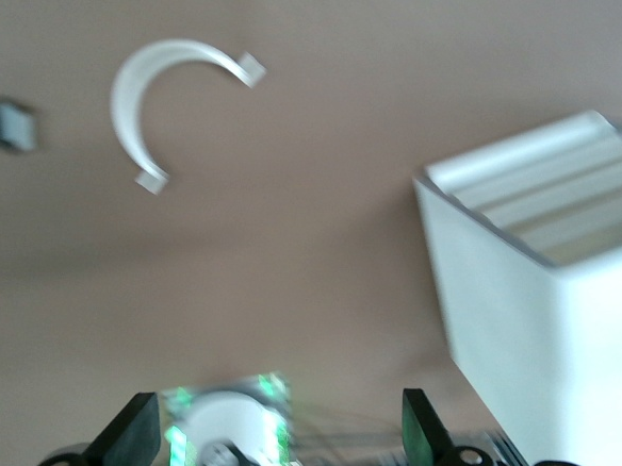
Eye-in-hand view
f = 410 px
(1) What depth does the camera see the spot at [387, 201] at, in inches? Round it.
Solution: Approx. 23 in.
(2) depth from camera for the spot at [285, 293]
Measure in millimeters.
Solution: Approx. 609 mm.
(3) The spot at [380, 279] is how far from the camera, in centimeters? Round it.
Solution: Approx. 63 cm.
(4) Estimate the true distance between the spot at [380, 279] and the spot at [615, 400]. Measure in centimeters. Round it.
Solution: Approx. 31 cm.
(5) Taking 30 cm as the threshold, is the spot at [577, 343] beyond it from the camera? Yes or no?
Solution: Yes.
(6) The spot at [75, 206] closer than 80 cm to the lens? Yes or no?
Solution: Yes.
